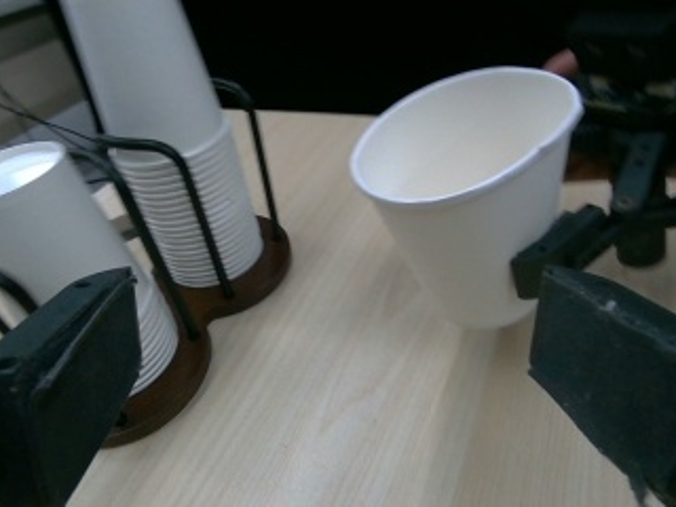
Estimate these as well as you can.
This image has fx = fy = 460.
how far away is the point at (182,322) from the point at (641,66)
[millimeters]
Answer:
Around 272 millimeters.
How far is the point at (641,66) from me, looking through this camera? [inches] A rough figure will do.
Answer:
Estimated at 8 inches.
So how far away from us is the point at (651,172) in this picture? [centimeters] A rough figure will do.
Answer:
Around 19 centimeters.
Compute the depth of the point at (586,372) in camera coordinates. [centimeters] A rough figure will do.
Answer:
The depth is 8 centimeters.
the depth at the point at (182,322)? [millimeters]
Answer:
The camera is 289 millimeters from the point at (182,322).
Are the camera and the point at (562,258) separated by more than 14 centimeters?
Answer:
Yes
